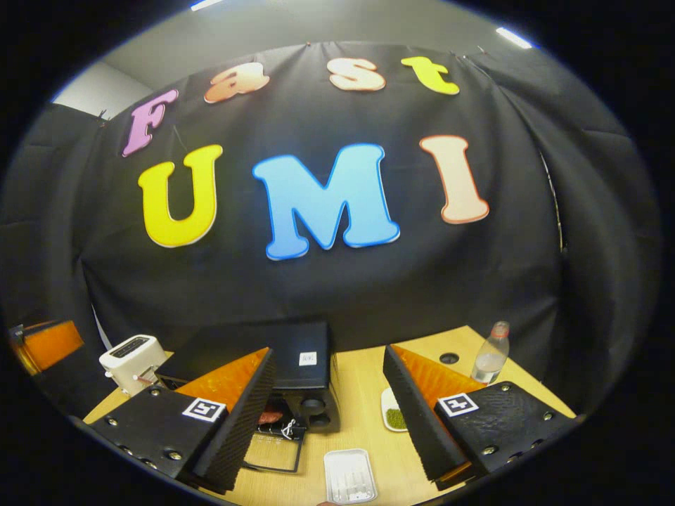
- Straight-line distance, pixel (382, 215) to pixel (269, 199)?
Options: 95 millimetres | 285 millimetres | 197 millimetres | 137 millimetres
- 285 millimetres
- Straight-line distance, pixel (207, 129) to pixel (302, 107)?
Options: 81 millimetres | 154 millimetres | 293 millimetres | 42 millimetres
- 293 millimetres
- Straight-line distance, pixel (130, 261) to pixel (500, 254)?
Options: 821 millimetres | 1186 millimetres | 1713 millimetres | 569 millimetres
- 1186 millimetres
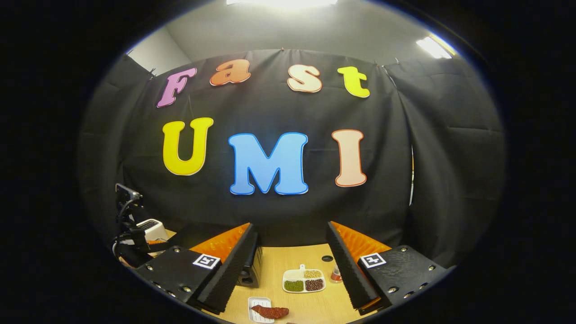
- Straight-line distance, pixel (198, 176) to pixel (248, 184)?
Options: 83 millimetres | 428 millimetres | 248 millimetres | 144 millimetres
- 248 millimetres
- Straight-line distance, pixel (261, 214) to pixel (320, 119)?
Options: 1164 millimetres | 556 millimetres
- 556 millimetres
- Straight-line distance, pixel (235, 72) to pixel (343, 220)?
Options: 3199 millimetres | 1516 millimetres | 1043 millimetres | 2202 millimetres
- 1043 millimetres
